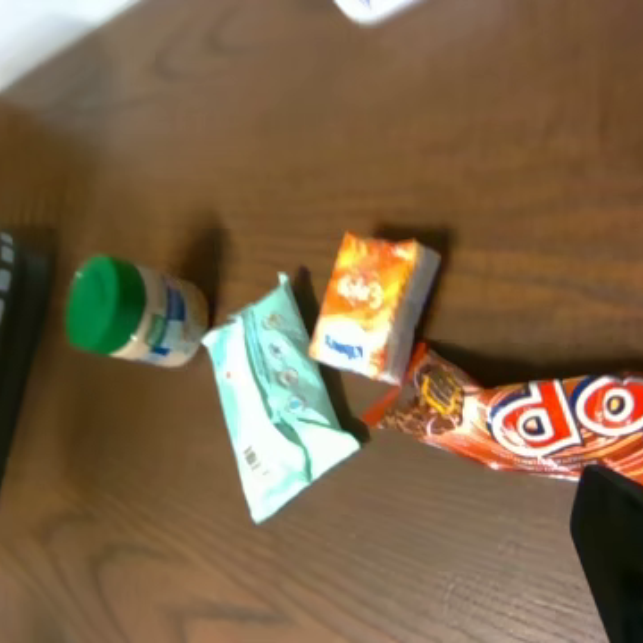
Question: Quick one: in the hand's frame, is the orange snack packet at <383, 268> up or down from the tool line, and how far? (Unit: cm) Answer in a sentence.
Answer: It's 2.7cm down.

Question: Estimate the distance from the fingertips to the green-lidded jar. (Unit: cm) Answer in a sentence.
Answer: That's about 29.2cm.

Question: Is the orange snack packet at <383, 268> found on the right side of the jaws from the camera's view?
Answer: yes

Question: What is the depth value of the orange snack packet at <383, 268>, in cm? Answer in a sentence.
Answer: The depth is 29.2cm.

